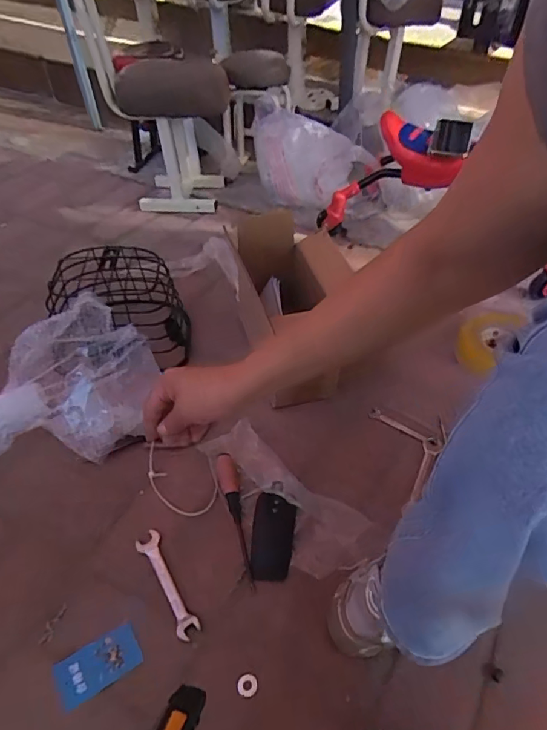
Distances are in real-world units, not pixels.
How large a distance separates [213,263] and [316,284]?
27.1cm

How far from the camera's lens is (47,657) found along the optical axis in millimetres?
545

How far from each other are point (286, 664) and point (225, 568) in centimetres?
14.0

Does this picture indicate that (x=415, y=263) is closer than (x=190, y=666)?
Yes

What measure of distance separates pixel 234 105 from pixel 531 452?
1.377 m

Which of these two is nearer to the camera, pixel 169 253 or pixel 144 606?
pixel 144 606

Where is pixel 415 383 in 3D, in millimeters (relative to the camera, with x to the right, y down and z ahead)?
(247, 36, 804)

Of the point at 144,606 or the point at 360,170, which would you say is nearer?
the point at 144,606

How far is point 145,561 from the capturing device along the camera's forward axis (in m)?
0.620

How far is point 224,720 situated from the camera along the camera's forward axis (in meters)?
0.488

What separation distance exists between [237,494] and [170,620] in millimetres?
182

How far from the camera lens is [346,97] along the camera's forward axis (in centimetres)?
147.4

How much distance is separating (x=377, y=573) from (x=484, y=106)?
121.5 cm

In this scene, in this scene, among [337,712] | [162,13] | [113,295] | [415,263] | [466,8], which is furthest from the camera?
[162,13]

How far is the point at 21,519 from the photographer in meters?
0.671

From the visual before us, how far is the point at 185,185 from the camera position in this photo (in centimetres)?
136.2

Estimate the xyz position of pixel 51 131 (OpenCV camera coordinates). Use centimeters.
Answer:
(-75.0, -78.6, 175.3)

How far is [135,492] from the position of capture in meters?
0.693

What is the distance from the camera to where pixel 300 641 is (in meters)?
0.546

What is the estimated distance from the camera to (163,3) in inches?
64.27

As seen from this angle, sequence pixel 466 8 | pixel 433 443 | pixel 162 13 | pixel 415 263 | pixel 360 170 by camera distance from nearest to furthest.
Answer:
pixel 415 263, pixel 433 443, pixel 360 170, pixel 466 8, pixel 162 13

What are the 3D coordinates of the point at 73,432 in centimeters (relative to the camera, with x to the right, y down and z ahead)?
(-29.2, 10.4, 72.0)

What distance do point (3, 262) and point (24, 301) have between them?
220 mm
